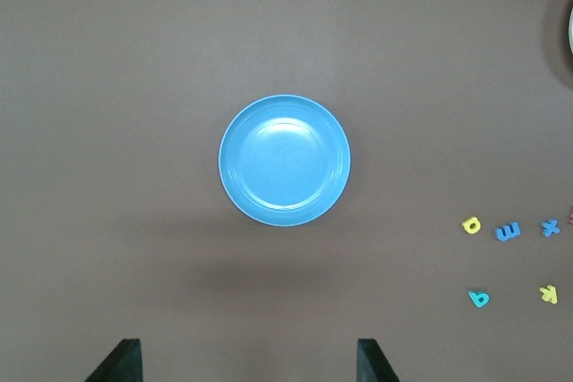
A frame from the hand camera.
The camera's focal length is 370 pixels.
- Find: distance between gripper tips and the blue plate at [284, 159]. Tell me briefly.
- Something like 426 mm.
